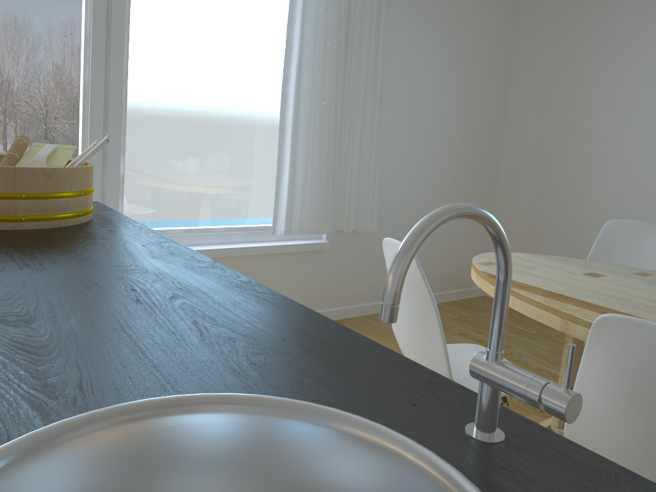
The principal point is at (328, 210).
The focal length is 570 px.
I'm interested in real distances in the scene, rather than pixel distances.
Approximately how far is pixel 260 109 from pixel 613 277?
204 cm

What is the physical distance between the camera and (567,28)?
4107 mm

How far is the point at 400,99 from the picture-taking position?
383 centimetres

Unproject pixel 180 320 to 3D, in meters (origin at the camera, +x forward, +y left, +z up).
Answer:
(0.75, 0.20, -0.15)

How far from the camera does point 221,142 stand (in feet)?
10.5

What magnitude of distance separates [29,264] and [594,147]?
3.85m

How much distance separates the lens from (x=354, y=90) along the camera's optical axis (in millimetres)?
3481

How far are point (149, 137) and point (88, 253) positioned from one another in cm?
197

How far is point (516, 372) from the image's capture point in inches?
19.1

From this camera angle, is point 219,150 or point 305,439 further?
point 219,150

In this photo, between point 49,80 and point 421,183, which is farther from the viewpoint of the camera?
point 421,183

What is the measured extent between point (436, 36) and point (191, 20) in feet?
5.80

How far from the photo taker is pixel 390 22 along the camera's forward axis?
3672 mm

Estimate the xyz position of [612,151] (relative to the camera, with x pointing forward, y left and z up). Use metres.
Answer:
(3.86, -1.94, 0.40)

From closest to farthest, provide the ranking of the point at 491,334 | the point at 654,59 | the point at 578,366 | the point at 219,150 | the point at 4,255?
the point at 491,334 → the point at 4,255 → the point at 578,366 → the point at 219,150 → the point at 654,59

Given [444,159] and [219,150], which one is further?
[444,159]

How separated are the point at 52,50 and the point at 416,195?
2474 mm

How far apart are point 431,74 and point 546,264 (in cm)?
191

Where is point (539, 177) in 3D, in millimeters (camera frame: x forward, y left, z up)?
(4303, -1602, 246)

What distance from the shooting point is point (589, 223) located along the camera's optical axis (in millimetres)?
3998

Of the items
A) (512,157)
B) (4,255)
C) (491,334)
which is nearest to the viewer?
(491,334)

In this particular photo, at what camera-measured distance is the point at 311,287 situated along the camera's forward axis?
11.9ft

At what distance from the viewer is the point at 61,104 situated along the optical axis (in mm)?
2669
